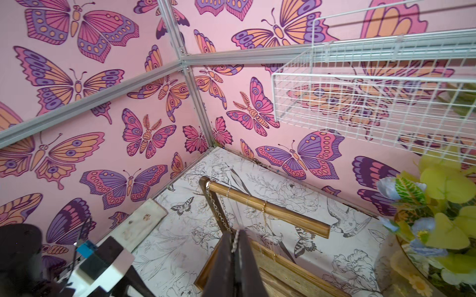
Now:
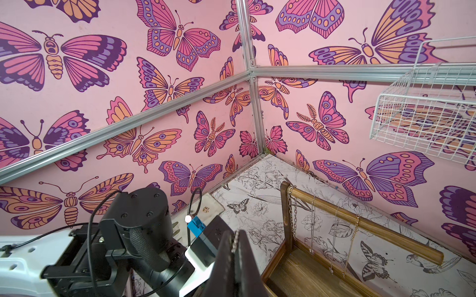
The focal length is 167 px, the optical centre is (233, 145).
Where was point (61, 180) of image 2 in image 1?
out of view
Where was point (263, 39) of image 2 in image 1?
[188, 24]
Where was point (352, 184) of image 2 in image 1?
[289, 166]
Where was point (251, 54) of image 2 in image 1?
[179, 41]
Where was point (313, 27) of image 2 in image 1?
[229, 9]
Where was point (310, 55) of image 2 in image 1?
[232, 39]
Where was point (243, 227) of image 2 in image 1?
[186, 228]
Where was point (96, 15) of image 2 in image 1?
out of view
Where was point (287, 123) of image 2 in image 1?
[227, 113]
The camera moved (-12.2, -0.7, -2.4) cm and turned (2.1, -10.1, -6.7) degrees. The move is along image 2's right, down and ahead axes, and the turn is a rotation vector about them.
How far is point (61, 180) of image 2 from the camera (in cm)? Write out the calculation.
Same point in image 1: out of view, so can't triangulate
Depth ≈ 49.7 cm
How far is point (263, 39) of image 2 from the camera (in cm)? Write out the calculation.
Same point in image 1: (188, 24)
Lens distortion: small, but non-square pixels can throw off triangulation
Depth ≈ 63.8 cm
